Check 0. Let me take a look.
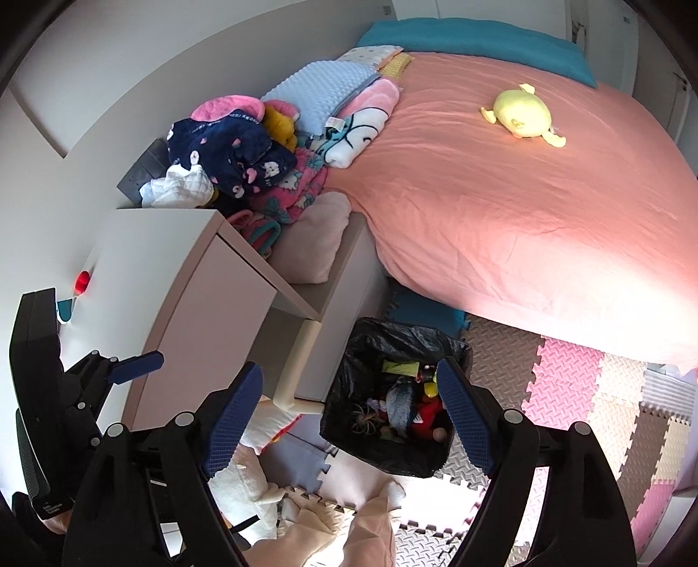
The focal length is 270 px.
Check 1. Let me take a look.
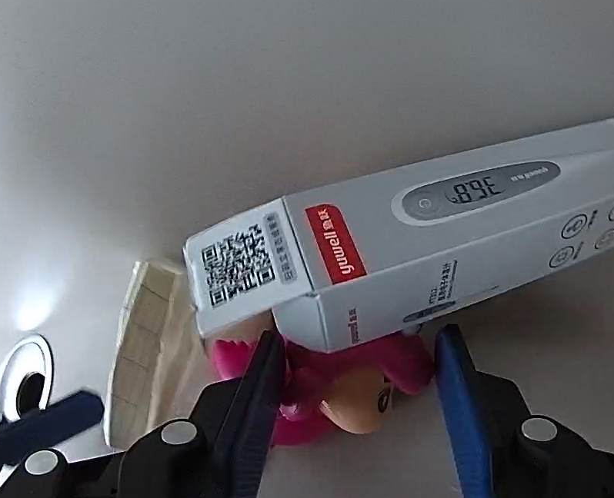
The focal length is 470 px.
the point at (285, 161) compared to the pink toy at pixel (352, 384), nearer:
pink toy at pixel (352, 384)
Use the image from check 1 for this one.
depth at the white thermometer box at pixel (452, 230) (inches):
3.6
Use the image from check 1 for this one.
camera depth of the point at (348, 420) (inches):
4.9
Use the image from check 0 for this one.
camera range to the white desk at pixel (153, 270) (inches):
10.1
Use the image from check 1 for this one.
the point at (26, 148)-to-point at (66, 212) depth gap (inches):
1.2
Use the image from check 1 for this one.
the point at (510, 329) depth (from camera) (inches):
5.2
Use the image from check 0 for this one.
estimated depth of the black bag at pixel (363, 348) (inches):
29.0
